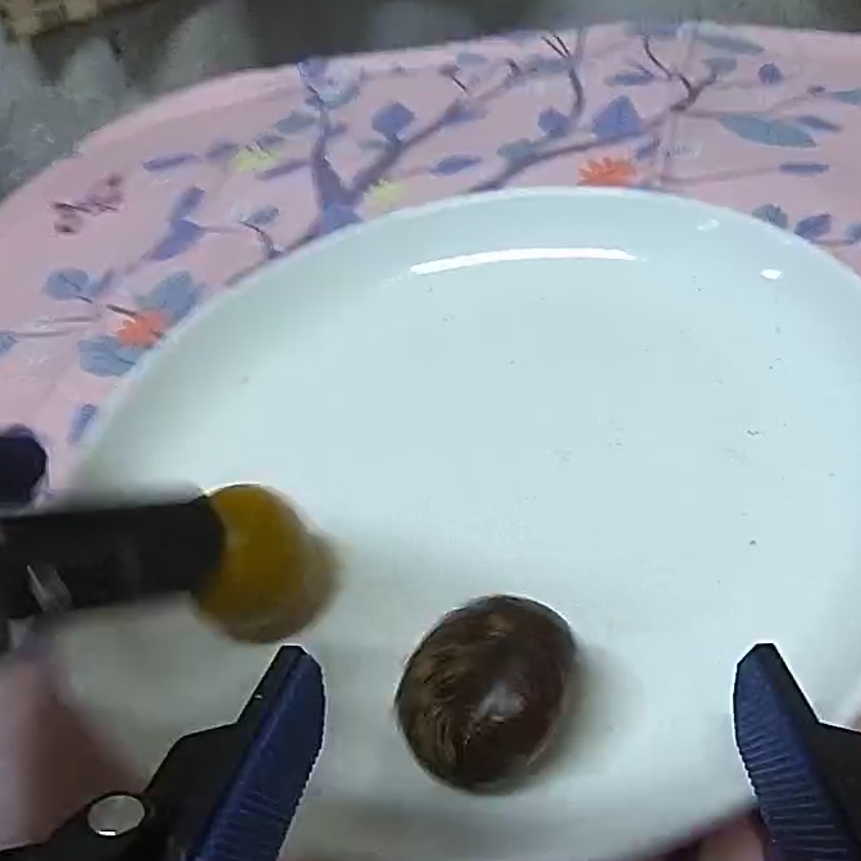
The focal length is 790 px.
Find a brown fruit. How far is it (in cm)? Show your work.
Position in the image: (488, 695)
Opposite edges: (404, 670), (567, 714)
Size in pixels = sqrt((567 - 404)^2 + (714 - 670)^2) = 169 px
True size: about 3.5 cm
Depth = focal length * true size / size in pixels = 790 * 3.5 / 169 = 16.4 cm
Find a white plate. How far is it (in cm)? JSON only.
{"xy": [591, 355], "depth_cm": 25.8}
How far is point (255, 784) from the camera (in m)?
0.086
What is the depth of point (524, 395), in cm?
25.2
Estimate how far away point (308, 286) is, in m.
0.290
